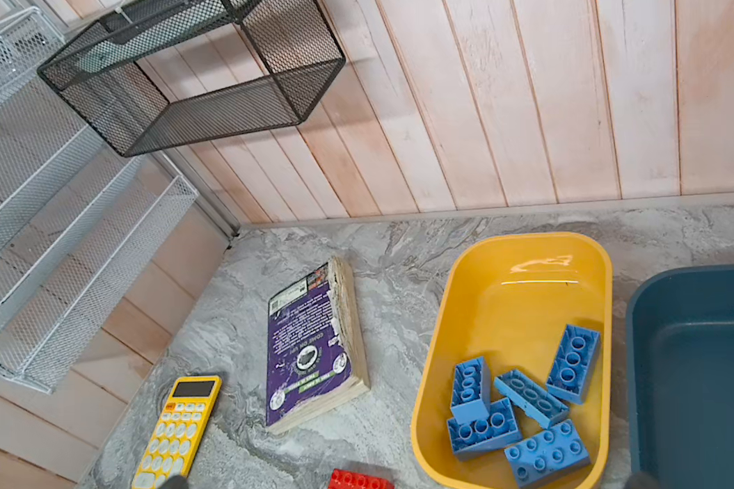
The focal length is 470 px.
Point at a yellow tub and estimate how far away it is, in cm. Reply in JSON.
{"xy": [531, 284], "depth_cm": 52.9}
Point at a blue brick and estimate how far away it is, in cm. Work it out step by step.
Position in the image: (541, 458)
Opposite edges: (512, 471), (582, 440)
Apparent size = sqrt((582 - 512)**2 + (471 - 440)**2) = 77 px
Physical size ~ 6.3 cm
Depth = focal length * physical size / apparent size = 470 * 6.3 / 77 = 38.5 cm
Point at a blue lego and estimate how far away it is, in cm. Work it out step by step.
Position in the image: (573, 362)
Opposite edges: (562, 399), (584, 327)
Apparent size = sqrt((584 - 562)**2 + (399 - 327)**2) = 75 px
Physical size ~ 7.1 cm
Depth = focal length * physical size / apparent size = 470 * 7.1 / 75 = 44.5 cm
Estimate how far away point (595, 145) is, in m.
0.551
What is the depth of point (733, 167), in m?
0.511
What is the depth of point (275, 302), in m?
0.677
